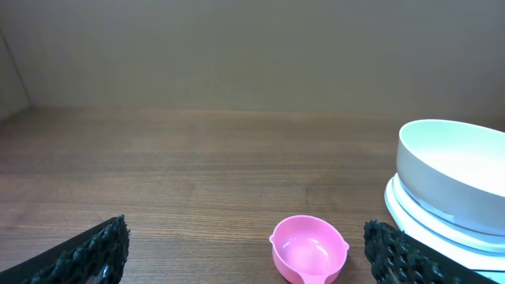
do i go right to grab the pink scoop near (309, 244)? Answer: yes
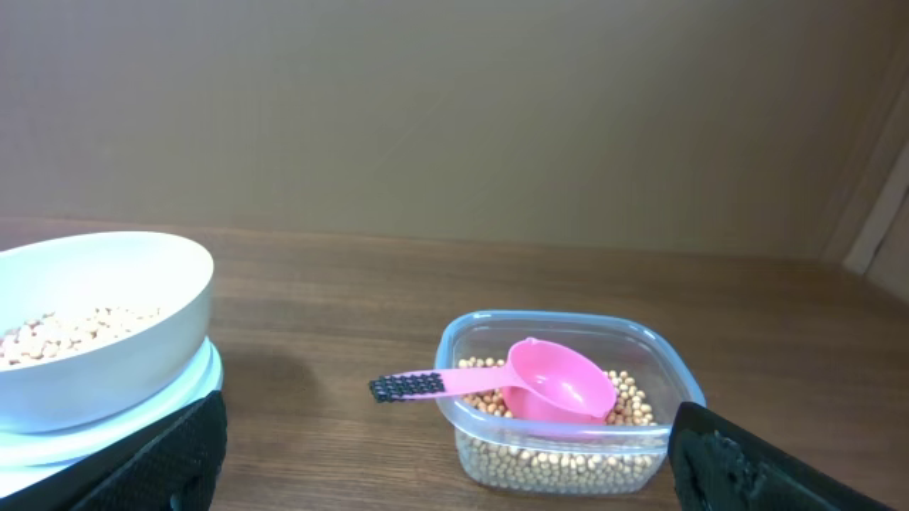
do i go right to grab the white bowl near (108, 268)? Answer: no
